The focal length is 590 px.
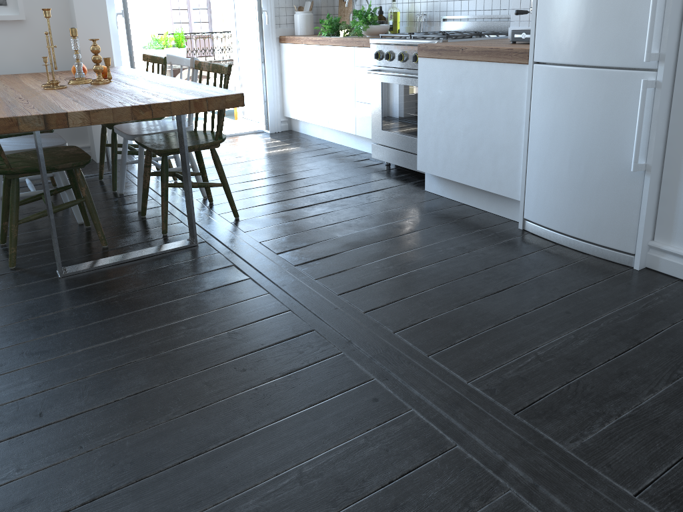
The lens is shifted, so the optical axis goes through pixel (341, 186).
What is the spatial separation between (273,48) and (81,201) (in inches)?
116

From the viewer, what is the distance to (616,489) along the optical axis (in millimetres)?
1328

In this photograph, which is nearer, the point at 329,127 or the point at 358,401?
the point at 358,401

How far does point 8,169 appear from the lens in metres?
2.55

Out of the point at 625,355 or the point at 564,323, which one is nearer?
the point at 625,355

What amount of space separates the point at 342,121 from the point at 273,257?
2.25 m

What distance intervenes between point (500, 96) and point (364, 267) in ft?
3.62

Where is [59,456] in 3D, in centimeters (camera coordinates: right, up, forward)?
(-71, -68, 148)

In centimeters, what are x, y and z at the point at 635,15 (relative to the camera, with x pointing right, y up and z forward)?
(112, 65, 224)

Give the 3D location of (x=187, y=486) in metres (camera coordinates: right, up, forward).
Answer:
(-0.36, -0.70, 1.37)

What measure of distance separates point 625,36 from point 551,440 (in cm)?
157

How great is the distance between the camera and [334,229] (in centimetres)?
300

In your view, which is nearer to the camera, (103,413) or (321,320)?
(103,413)

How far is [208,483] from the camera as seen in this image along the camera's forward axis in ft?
4.53

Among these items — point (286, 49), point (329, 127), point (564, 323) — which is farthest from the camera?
point (286, 49)

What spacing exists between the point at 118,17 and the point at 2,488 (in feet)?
53.7

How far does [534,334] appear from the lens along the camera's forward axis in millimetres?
1974

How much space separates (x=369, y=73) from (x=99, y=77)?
1.88m

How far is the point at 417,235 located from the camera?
2.88m

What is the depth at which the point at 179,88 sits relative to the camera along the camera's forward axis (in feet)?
9.70

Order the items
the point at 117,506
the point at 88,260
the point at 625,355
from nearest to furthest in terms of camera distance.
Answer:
the point at 117,506
the point at 625,355
the point at 88,260

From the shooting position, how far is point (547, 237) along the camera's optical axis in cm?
277

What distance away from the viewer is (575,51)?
2466mm
